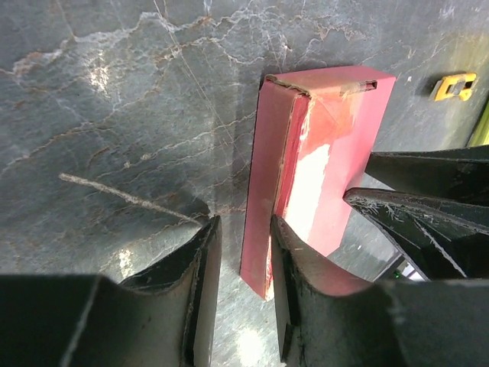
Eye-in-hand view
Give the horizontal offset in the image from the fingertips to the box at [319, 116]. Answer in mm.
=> right: 32
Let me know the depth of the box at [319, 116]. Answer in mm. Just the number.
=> 126
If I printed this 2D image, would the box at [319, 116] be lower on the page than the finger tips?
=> no
